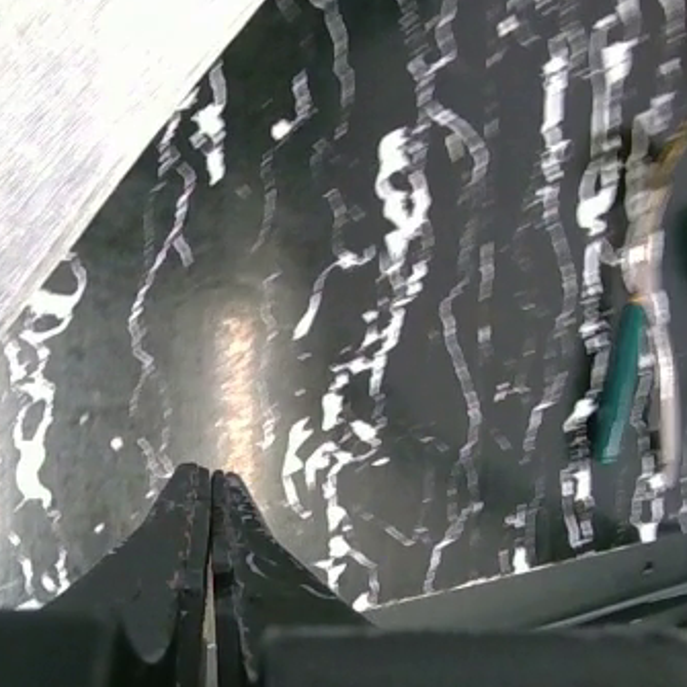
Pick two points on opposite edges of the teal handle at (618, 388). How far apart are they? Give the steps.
Physical size ≈ 8.7 cm
Edges: (602, 463), (638, 304)
Apparent size = sqrt((638 - 602)^2 + (463 - 304)^2) = 163 px
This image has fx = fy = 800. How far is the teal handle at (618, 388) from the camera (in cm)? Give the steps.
Depth = focal length * physical size / apparent size = 800 * 8.7 / 163 = 42.7 cm
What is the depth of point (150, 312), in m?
0.28
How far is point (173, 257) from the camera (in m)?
0.28
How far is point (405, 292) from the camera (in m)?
0.34
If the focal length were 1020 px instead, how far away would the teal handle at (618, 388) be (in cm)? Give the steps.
Depth = focal length * physical size / apparent size = 1020 * 8.7 / 163 = 54.4 cm
